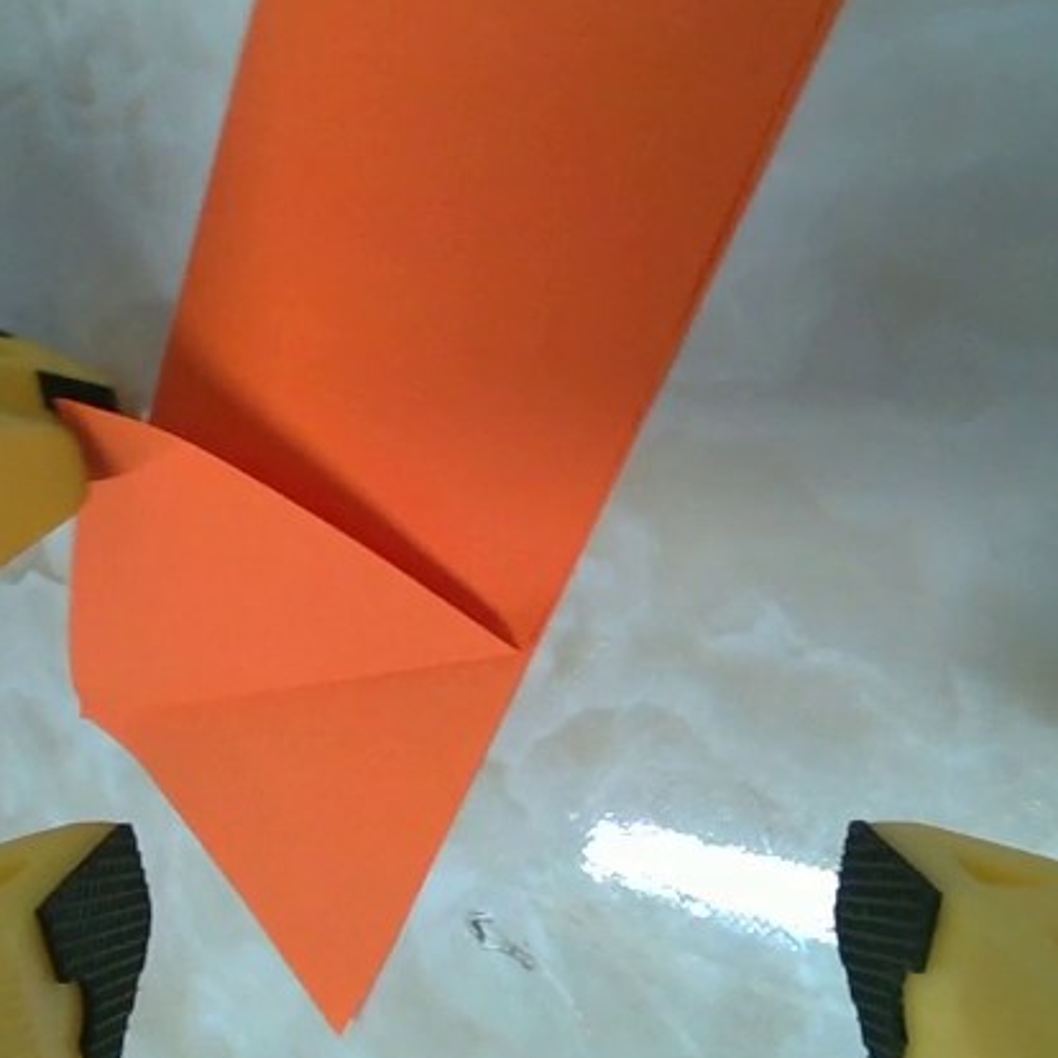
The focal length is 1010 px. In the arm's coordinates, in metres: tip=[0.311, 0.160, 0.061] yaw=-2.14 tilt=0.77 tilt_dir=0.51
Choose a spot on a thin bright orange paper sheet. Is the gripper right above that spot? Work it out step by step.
Thin bright orange paper sheet: at (520, 80)
Going straight down, the gripper lands at: (746, 726)
Error right in the image: about -0.035 m
Error up in the image: about 0.088 m
Image right, in the arm's axes = (cos(yaw), sin(yaw)) = (cos(-2.14), sin(-2.14)) = (-0.539, -0.842)
Image up, in the arm's axes = (-sin(yaw), cos(yaw)) = (0.842, -0.539)
Move = error right * image right + error up * image up = -0.035 * (-0.539, -0.842) + 0.088 * (0.842, -0.539) = (0.093, -0.018) m
New position = tip + move = (0.311, 0.160) + (0.093, -0.018) = (0.404, 0.142) m
Distance to move = sqrt(0.093^2 + (-0.018)^2) = 0.095 m
Lined up (within 0.02 m)? 0.095 >= 0.02, so no
